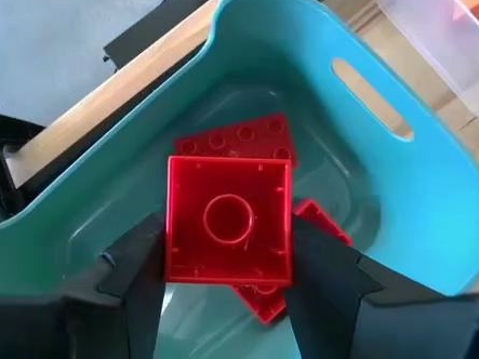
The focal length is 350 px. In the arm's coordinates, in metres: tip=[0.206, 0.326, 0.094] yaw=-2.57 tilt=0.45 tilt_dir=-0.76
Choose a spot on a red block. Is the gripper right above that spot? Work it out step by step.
Red block: at (229, 221)
Spot straight below the gripper: (223, 228)
Gap right in the image ≈ 0.001 m
Gap up in the image ≈ 0.004 m
Image right, in the arm's axes = (cos(yaw), sin(yaw)) = (cos(-2.57), sin(-2.57)) = (-0.841, -0.541)
Image up, in the arm's axes = (-sin(yaw), cos(yaw)) = (0.541, -0.841)
Move = gap right × image right + gap up × image up = 0.001 × (-0.841, -0.541) + 0.004 × (0.541, -0.841) = (0.001, -0.004) m
Target = tip + move = (0.206, 0.326) + (0.001, -0.004) = (0.207, 0.322) m
Length of the move = √(0.001² + (-0.004)²) = 0.004 m
Lined up (within 0.02 m)? 0.004 < 0.02, so yes
